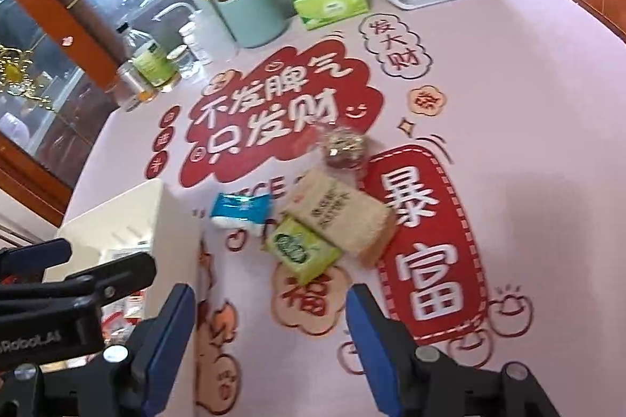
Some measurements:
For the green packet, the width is 4.4 cm.
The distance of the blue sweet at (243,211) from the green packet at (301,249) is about 9.2 cm.
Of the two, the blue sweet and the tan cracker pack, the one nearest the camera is the tan cracker pack.
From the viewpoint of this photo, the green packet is 31.0 cm away.
